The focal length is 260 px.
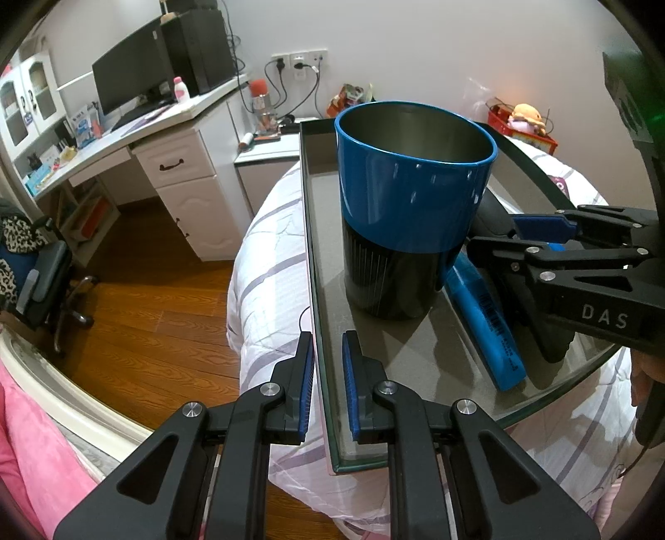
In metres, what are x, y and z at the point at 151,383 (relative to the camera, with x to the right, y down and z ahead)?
(-0.695, 0.449, 0.792)

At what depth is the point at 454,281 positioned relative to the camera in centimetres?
15.4

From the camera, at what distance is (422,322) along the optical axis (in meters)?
0.15

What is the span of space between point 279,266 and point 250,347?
63 millimetres

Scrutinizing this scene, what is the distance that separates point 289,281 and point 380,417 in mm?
124

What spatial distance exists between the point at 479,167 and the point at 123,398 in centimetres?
127.3

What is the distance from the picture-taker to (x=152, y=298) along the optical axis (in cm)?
103.9

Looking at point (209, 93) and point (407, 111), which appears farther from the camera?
point (209, 93)

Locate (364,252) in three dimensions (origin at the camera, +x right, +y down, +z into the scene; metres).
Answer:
(0.018, -0.009, 0.112)

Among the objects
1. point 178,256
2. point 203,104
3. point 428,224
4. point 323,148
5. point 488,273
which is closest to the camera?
point 428,224

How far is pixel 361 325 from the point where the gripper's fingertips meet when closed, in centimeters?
3.5

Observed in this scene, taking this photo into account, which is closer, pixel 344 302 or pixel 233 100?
pixel 344 302

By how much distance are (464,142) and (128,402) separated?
1.25m

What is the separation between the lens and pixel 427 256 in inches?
3.89

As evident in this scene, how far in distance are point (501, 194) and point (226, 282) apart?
40.86 inches

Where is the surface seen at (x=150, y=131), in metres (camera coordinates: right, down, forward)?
(-0.555, -0.449, 0.586)

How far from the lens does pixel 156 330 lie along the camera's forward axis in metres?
0.94

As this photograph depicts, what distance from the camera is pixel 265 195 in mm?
988

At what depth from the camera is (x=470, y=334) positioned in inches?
5.69

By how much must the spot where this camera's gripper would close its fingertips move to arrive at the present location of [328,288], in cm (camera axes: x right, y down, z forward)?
(0.4, -2.3, 4.5)

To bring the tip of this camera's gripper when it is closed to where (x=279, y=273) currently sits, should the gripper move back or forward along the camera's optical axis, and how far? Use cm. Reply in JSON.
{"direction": "forward", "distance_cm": 5.5}

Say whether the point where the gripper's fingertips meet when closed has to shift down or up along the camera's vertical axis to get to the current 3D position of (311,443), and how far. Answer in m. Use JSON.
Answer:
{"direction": "down", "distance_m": 0.061}

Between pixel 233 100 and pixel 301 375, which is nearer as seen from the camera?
pixel 301 375

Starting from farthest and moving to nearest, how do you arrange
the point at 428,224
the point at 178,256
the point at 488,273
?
the point at 178,256, the point at 488,273, the point at 428,224

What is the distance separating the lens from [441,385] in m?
0.13

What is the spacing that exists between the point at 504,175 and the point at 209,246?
3.561 ft

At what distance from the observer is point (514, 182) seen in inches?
8.44
